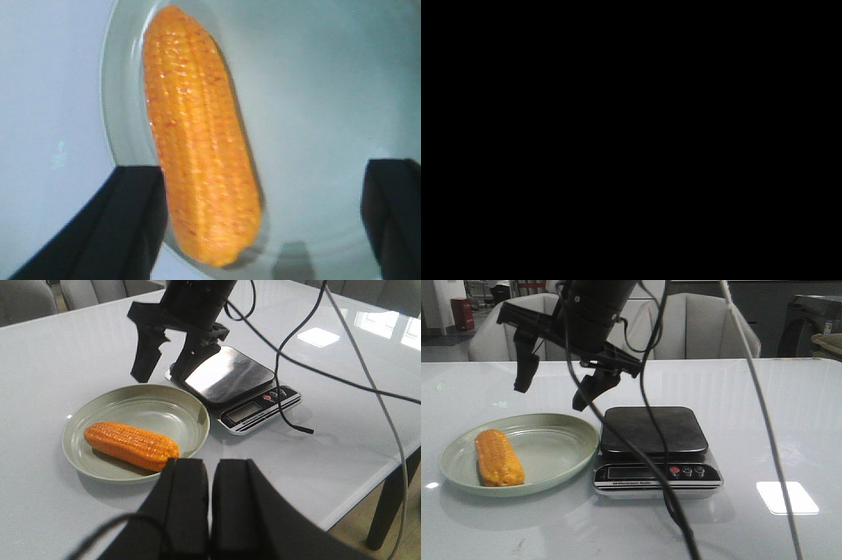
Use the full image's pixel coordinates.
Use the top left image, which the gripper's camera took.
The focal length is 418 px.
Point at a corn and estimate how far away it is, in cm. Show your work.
Pixel: (201, 140)
Edge pixels: (173, 6), (228, 265)
Span in the image = sqrt((228 - 173)**2 + (265 - 6)**2) = 265 px
Actual span ~ 13.1 cm
Depth = focal length * actual span / span in the image = 418 * 13.1 / 265 = 20.7 cm
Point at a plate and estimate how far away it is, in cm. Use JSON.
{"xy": [351, 55], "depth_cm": 19.8}
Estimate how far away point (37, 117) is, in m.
0.31
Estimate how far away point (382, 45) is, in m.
0.19
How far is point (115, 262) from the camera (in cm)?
7.5
